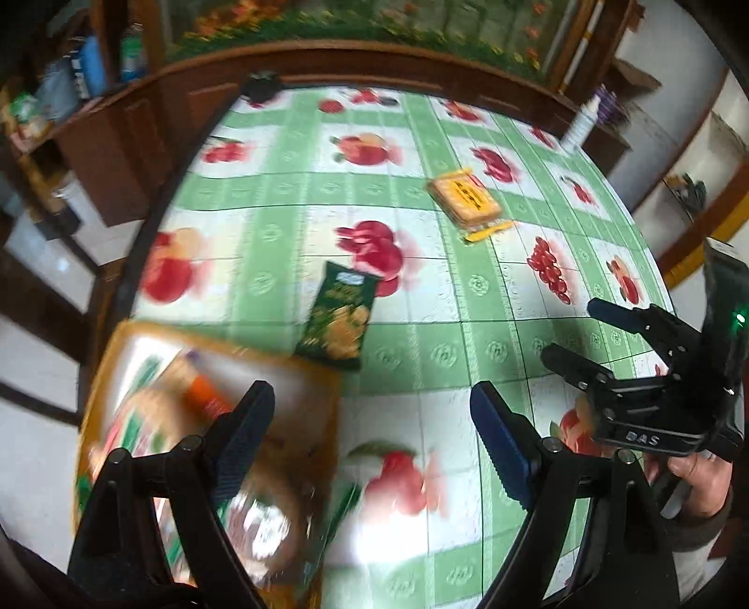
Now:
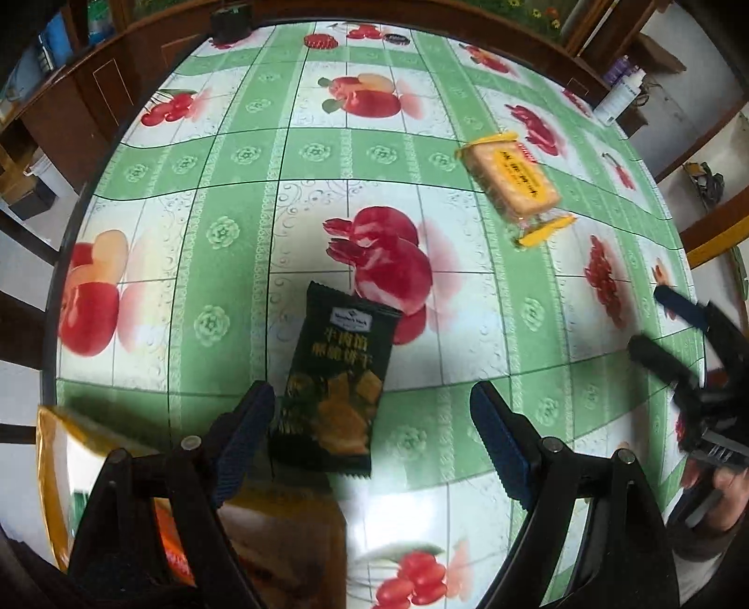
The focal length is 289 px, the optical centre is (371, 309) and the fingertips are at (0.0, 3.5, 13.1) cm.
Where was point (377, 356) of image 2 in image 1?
[365, 299]
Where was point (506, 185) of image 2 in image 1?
[456, 203]
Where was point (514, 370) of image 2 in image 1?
[464, 319]
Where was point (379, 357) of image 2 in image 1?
[367, 299]
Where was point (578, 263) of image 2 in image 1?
[521, 254]
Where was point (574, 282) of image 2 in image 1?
[516, 266]
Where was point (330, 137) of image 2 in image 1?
[338, 178]
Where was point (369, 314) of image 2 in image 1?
[361, 275]
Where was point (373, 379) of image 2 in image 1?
[363, 311]
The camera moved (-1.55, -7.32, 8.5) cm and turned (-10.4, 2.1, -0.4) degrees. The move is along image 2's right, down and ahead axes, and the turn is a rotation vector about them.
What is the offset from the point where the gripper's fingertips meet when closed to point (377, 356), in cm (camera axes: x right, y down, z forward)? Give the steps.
Match in image 1: (365, 299)
Lens distortion: small
Without the rotation = (365, 299) rotated by (10.4, -2.1, 0.4) degrees = (354, 245)
Shift in y = 245 - 356 = -111 px
Pixels from centre = 245 - 309 = -64 px
Depth = (focal length · move down - pixels from centre · move ahead) / shift = (289 · (-7.32) - (-64) · 8.5) / (-111) = (-2115.48 - (-544)) / (-111) = -1571.48 / (-111) = 14.2 cm
Right of the camera = (x - centre x) · depth / focal length = (377 - 371) · 14.2 / 289 = 0.3 cm
Down from the camera = (y - centre y) · depth / focal length = (356 - 309) · 14.2 / 289 = 2.3 cm
Offset = (right, down, depth) - fingertips = (0.3, 2.3, 14.2) - (0.0, 3.5, 13.1) = (0.3, -1.2, 1.1) cm
Would the fingertips close on that exact spot? maybe
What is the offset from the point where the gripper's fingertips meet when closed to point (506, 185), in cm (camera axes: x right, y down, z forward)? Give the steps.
Match in image 1: (456, 203)
Lens distortion: too large to triangulate
Depth by eye ≈ 17.8 cm
Right of the camera ≈ 9.8 cm
Down from the camera ≈ -9.0 cm
Offset = (right, down, depth) - fingertips = (9.8, -9.0, 17.8) - (0.0, 3.5, 13.1) = (9.8, -12.5, 4.7) cm
Would the fingertips close on that exact spot? no
